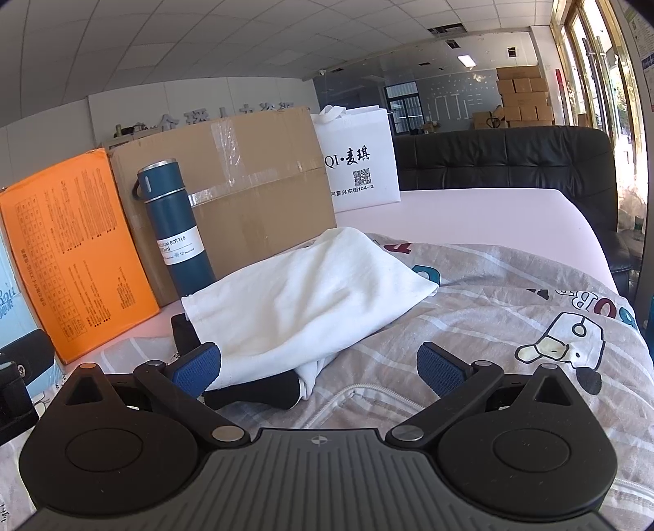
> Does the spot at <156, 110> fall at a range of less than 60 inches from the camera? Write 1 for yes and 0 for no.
0
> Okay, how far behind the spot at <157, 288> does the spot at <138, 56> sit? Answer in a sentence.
The camera's distance to the spot at <138, 56> is greater than its distance to the spot at <157, 288> by 74.9 inches.
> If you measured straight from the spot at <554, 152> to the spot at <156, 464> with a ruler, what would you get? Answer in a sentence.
Measured in 3D, the distance from the spot at <554, 152> to the spot at <156, 464> is 68.3 inches.
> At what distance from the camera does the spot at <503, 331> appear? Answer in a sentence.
The estimated depth of the spot at <503, 331> from the camera is 7.6 inches.
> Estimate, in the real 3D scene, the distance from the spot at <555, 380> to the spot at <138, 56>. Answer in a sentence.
distance from the spot at <555, 380> to the spot at <138, 56> is roughly 155.6 inches
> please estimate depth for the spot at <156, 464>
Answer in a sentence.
Relative to the camera, the spot at <156, 464> sits at a depth of 1.7 inches.
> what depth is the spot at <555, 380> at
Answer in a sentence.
The camera sees the spot at <555, 380> at a depth of 2.5 inches.
